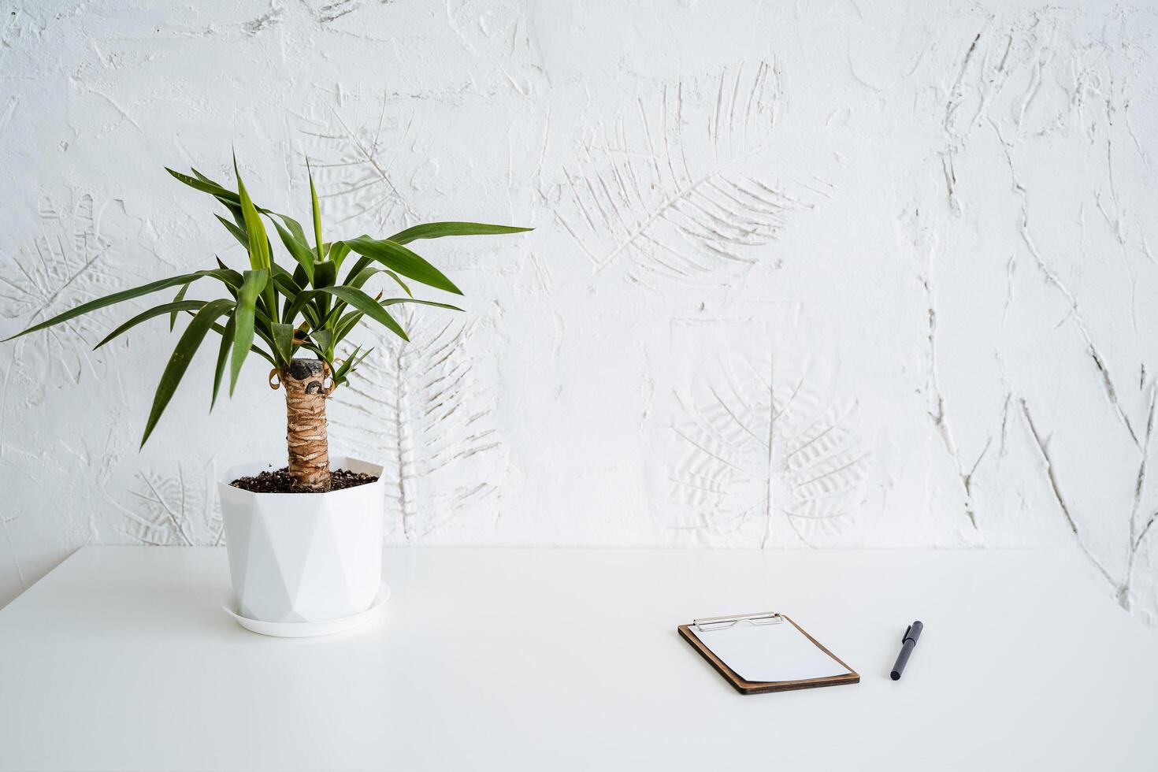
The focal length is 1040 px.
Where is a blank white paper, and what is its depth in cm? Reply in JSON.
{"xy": [769, 651], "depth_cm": 90.4}
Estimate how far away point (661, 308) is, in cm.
115.1
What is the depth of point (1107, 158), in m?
1.148
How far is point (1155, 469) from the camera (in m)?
1.199
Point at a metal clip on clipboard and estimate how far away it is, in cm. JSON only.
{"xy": [736, 619], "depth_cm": 96.6}
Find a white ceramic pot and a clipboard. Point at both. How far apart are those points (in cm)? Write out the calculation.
White ceramic pot: at (303, 547), depth ~ 91.9 cm
Clipboard: at (764, 643), depth ~ 91.9 cm
Difference in the image plane ~ 41.7 cm
Depth difference = 91.9 - 91.9 = 0.0 cm
Distance = sqrt(difference in the image plane**2 + depth difference**2) = sqrt(41.7**2 + 0.0**2) = 41.7 cm
